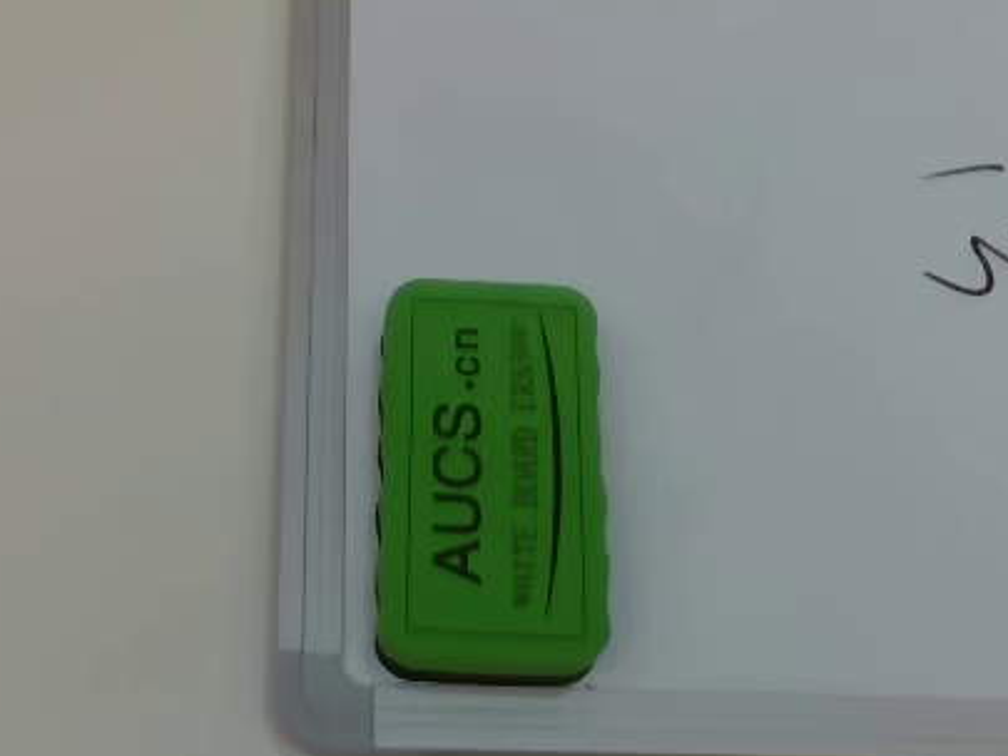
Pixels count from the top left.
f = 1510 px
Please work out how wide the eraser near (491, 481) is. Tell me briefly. A grasp on the eraser near (491, 481) requires a jaw opening of about 5.6 cm.
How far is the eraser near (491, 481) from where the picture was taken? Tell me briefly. The z-distance from the camera to the eraser near (491, 481) is 38.5 cm.
